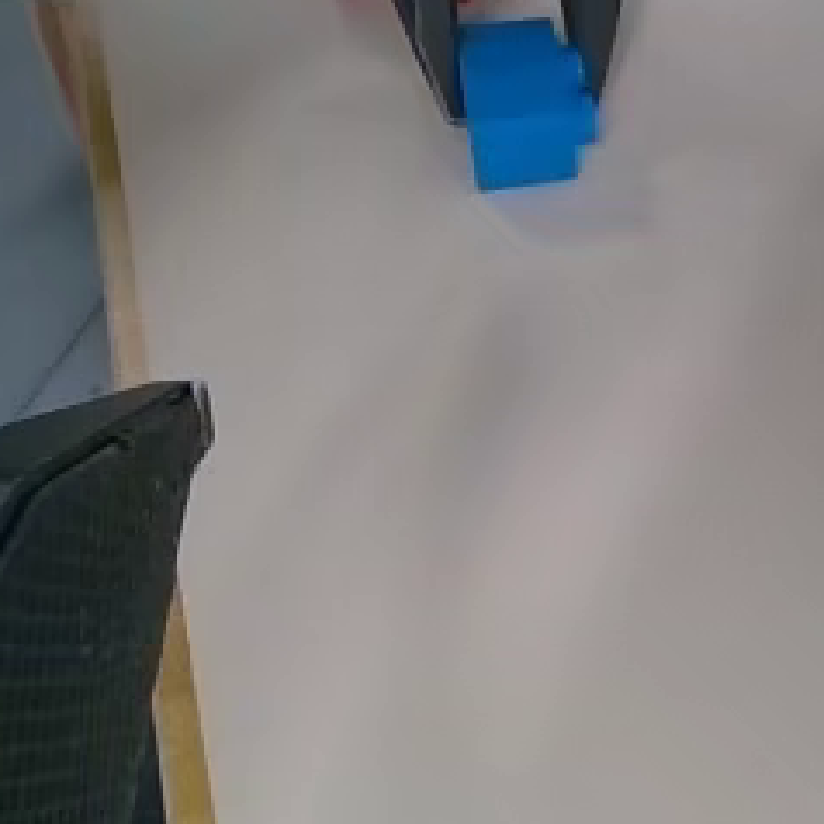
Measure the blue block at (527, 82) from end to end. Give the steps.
Actual span ≈ 3.0 cm
Edge pixels: (522, 24), (538, 182)
Span in the image = √((538 − 522)² + (182 − 24)²) = 159 px
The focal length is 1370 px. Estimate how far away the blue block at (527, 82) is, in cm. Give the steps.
Distance = focal length × actual span / span in the image = 1370 × 3.0 / 159 = 25.8 cm
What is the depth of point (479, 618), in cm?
19.9
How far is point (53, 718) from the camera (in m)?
0.075
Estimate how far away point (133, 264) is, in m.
0.243
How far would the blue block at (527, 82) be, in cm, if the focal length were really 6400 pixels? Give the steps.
Distance = focal length × actual span / span in the image = 6400 × 3.0 / 159 = 120.8 cm
